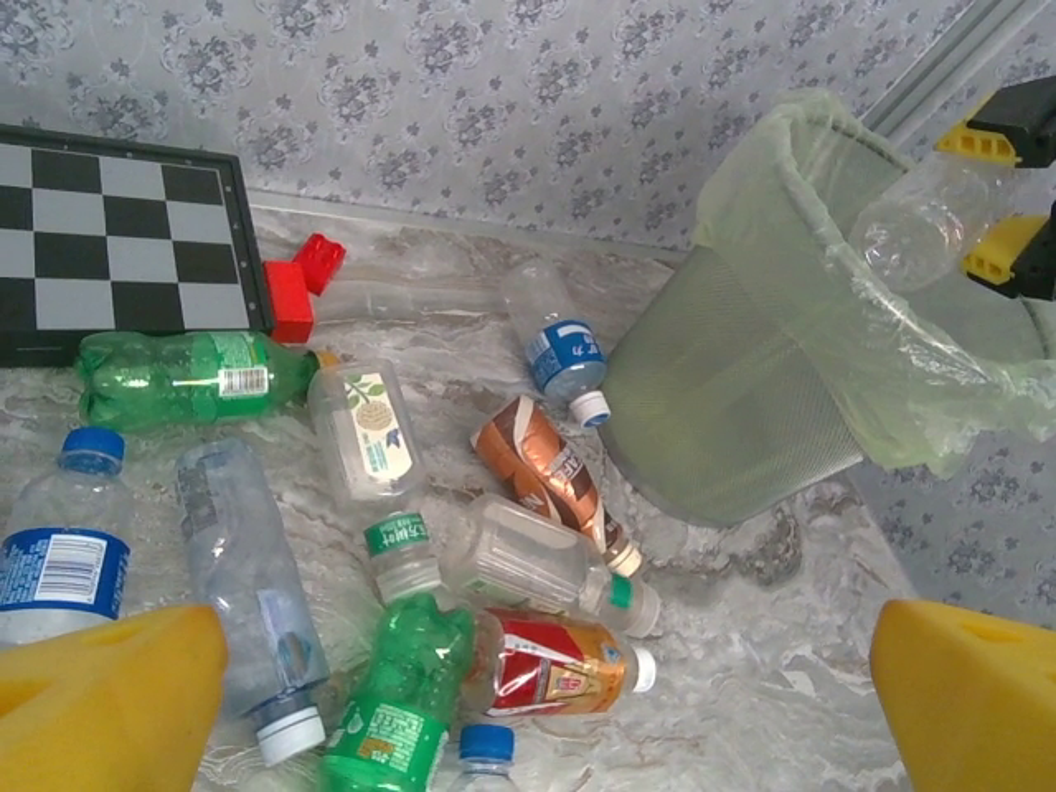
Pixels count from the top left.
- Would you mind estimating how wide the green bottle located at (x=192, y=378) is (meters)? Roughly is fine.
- 0.06 m, roughly.
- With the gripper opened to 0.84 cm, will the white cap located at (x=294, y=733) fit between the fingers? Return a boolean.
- False
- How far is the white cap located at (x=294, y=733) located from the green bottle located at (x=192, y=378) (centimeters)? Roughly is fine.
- Roughly 22 cm in a straight line.
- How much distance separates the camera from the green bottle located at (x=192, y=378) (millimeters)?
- About 397 mm.
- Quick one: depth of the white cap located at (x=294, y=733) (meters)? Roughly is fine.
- It's roughly 0.33 m from the lens.
